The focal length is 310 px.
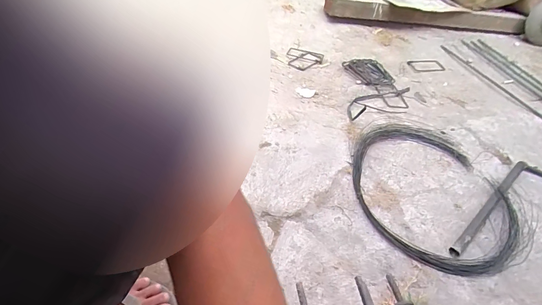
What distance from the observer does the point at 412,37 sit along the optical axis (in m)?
1.471

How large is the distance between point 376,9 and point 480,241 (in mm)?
1165

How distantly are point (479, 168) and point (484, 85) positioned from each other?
24.08 inches

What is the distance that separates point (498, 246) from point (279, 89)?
2.398 ft

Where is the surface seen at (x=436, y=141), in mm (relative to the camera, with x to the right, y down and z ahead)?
(490, -32, 929)

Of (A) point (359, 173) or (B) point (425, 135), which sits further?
(B) point (425, 135)

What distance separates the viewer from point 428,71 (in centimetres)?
133.2

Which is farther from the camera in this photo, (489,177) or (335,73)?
(335,73)

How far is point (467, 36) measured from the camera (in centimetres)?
158.9

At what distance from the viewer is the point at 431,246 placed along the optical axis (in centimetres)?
65.3

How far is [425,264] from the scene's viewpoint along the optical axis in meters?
0.622

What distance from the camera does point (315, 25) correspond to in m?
1.487

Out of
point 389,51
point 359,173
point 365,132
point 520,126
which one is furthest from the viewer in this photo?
point 389,51

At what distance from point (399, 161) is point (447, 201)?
15.2 centimetres

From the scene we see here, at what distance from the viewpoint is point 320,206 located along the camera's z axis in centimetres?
70.4

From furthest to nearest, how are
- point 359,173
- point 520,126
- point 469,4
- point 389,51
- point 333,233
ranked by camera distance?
point 469,4 > point 389,51 > point 520,126 > point 359,173 > point 333,233

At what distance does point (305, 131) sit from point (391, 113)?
1.098 feet

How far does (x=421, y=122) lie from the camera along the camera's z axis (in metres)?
1.006

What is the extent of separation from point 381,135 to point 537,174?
425 mm

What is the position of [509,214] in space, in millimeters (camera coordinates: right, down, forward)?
(562, 145, 741)

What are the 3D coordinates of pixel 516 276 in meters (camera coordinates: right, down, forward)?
(0.486, 0.245, 0.624)

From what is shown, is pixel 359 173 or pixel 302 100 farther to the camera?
pixel 302 100

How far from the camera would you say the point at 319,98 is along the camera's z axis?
41.53 inches
